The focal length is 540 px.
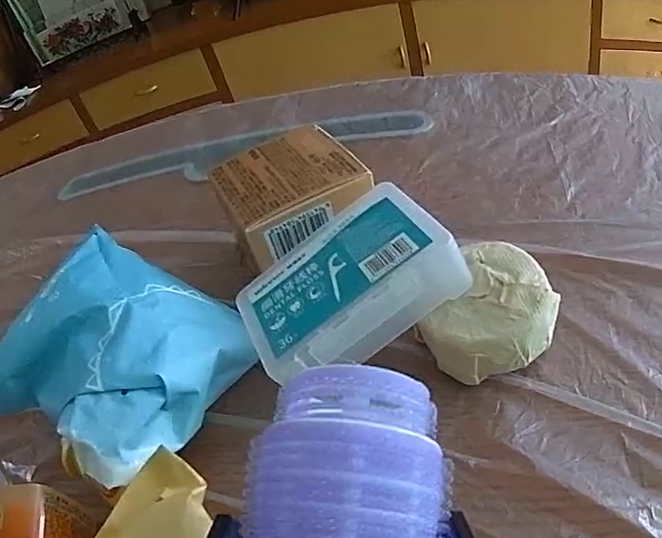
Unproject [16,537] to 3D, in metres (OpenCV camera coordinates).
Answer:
(-0.108, 0.083, 0.142)

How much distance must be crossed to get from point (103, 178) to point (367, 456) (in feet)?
1.120

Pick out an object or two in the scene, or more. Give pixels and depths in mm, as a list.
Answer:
- floss-pick box [351, 278]: 191 mm
- upright purple hair roller [347, 497]: 90 mm
- brown carton [290, 173]: 229 mm

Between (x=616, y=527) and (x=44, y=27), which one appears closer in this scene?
(x=616, y=527)

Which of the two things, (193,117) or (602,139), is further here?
(193,117)

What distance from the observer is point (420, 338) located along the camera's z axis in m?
0.209

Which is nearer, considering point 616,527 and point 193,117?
point 616,527

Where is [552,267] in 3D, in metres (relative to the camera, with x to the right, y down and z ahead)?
(0.096, -0.004, 0.224)

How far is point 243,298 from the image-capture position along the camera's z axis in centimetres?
21.3

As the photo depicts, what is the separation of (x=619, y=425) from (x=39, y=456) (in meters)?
0.246

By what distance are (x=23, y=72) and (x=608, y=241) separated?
7.076 ft

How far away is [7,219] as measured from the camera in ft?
1.241

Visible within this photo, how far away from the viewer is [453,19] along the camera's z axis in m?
1.449

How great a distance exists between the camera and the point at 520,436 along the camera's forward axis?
0.571 feet

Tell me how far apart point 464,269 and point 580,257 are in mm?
74

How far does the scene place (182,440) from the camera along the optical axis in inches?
7.03

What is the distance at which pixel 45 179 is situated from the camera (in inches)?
15.90

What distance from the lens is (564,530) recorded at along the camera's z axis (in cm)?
14.8
